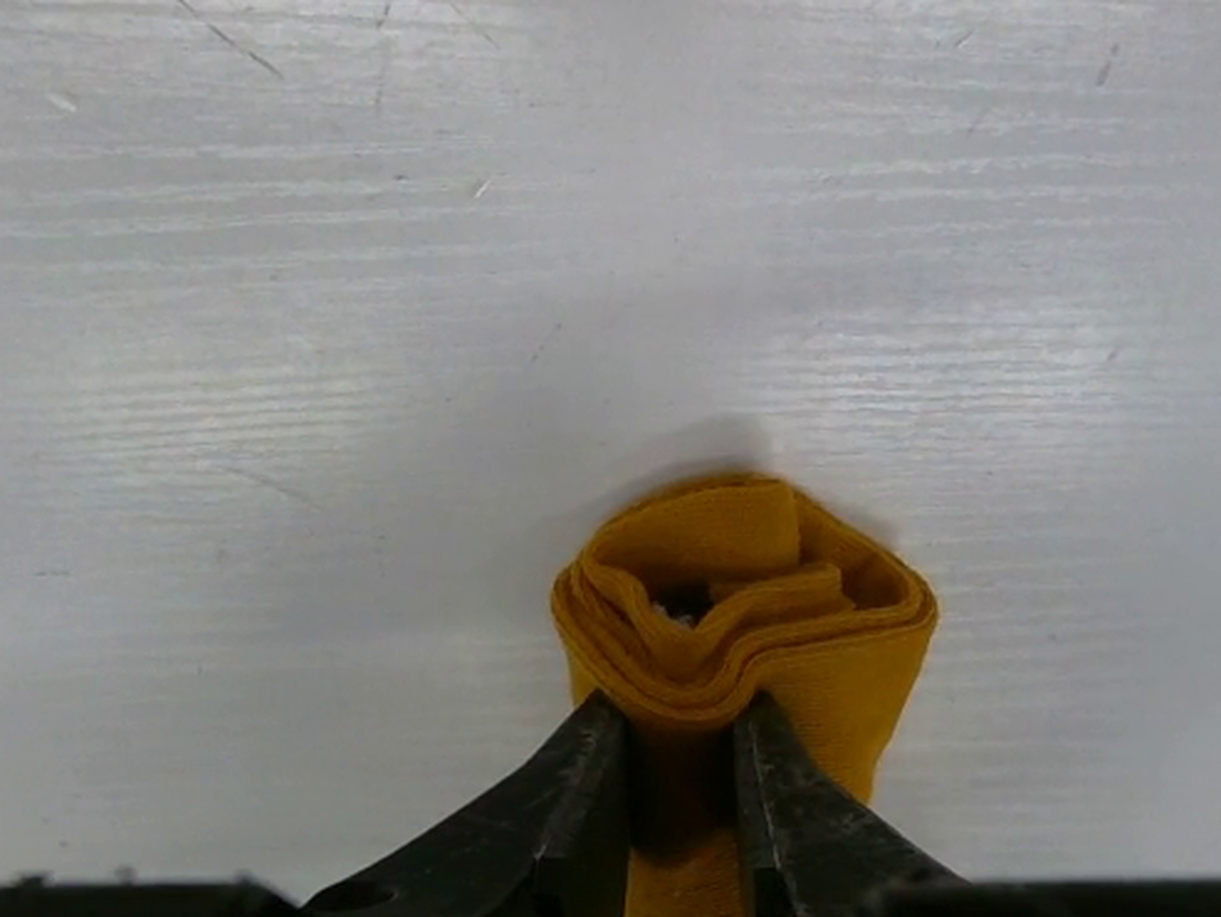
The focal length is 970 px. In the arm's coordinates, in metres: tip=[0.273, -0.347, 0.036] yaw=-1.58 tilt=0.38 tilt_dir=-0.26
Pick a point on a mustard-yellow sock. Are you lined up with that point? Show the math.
Mustard-yellow sock: pixel (821, 616)
Going straight down, the gripper lands at: (683, 709)
Error right in the image ~ 0.023 m
Error up in the image ~ 0.012 m
Image right, in the arm's axes = (cos(yaw), sin(yaw)) = (cos(-1.58), sin(-1.58)) = (-0.009, -1.000)
Image up, in the arm's axes = (-sin(yaw), cos(yaw)) = (1.000, -0.009)
Move = error right * image right + error up * image up = 0.023 * (-0.009, -1.000) + 0.012 * (1.000, -0.009) = (0.012, -0.023) m
Target = tip + move = (0.273, -0.347) + (0.012, -0.023) = (0.285, -0.370) m
Length of the move = sqrt(0.012**2 + (-0.023)**2) = 0.026 m
Lined up (within 0.02 m)? 0.026 >= 0.02, so no
